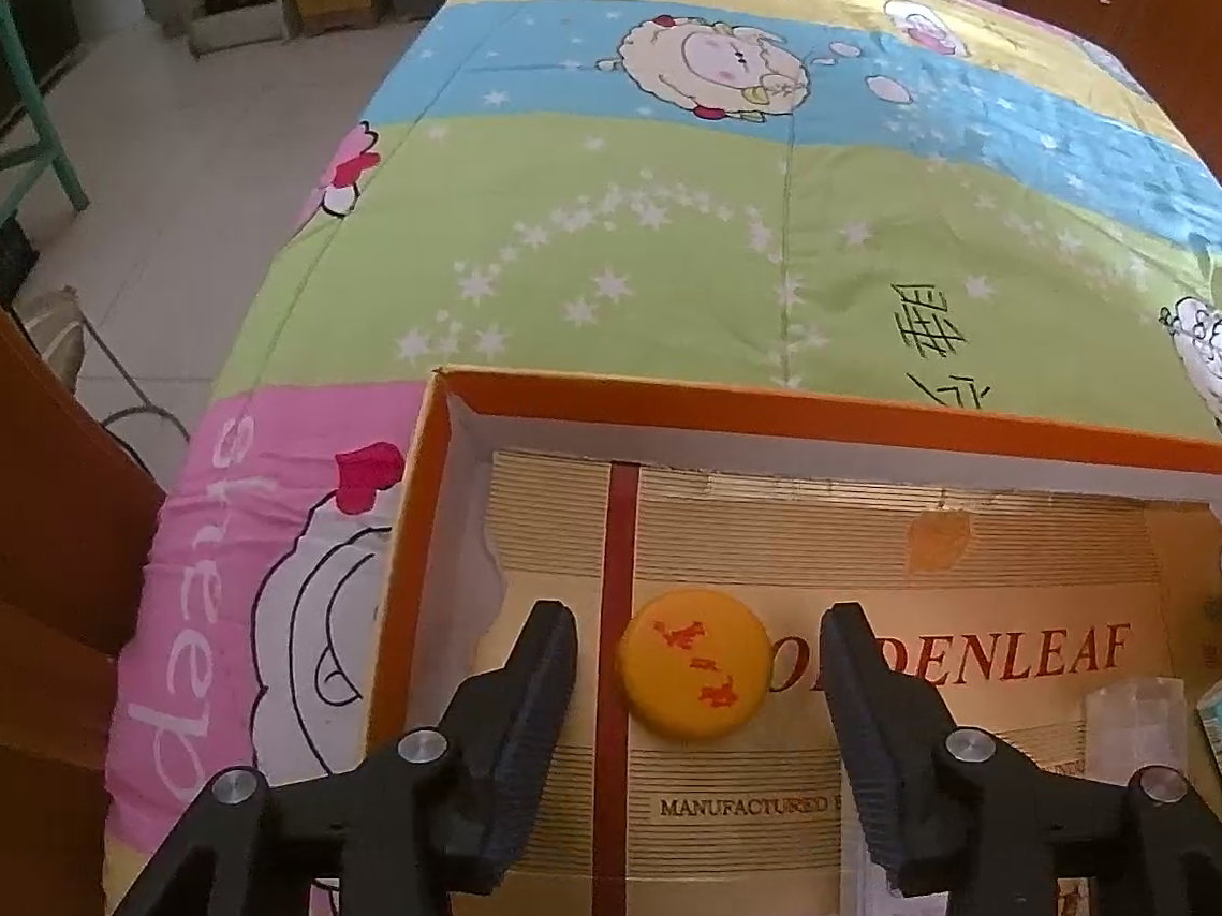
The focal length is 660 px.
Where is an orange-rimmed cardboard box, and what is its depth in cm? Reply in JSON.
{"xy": [823, 416], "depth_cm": 13.2}
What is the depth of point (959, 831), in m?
0.066
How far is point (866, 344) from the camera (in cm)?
18.3
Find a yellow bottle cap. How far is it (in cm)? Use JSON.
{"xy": [696, 660], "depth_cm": 11.8}
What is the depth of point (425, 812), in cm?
6.7
